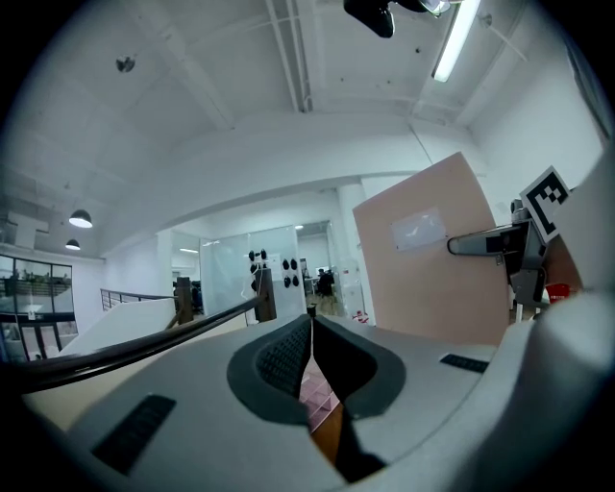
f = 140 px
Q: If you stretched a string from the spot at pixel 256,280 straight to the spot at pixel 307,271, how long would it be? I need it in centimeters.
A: 398.1
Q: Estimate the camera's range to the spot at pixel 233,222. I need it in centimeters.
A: 378.0
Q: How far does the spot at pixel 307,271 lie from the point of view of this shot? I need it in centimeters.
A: 540.9
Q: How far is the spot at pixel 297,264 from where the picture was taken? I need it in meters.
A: 3.462
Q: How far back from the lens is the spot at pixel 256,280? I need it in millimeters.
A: 1513
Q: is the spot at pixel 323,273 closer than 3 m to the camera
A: No
